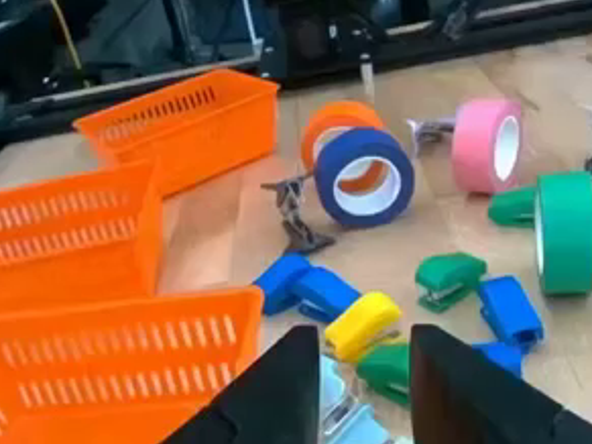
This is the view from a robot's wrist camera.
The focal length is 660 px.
the orange basket at x=200, y=123_width	145 mm
camera-to-orange basket at x=200, y=123 distance	533 mm
